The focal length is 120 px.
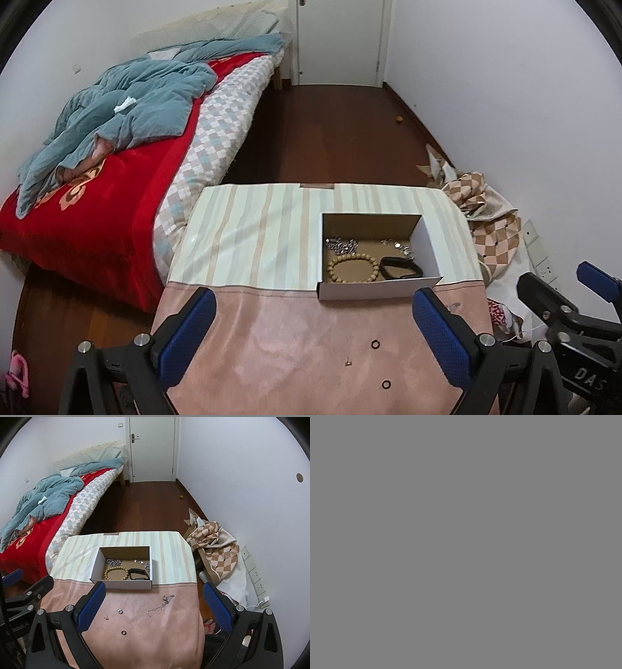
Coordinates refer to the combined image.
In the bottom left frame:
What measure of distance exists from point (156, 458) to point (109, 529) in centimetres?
161.4

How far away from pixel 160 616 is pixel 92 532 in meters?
1.132

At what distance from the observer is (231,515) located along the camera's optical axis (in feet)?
2.472

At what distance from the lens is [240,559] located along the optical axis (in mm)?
659

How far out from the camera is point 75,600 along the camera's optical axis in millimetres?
305

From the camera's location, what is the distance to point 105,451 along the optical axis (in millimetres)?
1384

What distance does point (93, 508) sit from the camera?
0.740 m

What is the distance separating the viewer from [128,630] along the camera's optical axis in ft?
0.868

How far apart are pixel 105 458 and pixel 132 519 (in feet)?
4.449

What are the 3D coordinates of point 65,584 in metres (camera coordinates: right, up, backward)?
(-0.323, -0.132, -0.335)

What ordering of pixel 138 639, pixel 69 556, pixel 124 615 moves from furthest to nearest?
1. pixel 69 556
2. pixel 124 615
3. pixel 138 639

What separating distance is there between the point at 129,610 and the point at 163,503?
1.432 metres

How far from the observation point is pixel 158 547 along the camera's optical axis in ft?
1.489

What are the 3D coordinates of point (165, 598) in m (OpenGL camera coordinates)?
(0.031, -0.145, -0.329)

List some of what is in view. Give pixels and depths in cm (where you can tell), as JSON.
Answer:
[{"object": "tiny stud", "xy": [106, 618], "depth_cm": 28.3}, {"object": "thin silver chain", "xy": [165, 602]}, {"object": "bench", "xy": [135, 640], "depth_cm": 24.8}]

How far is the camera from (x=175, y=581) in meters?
0.364

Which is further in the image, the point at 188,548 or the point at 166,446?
the point at 166,446
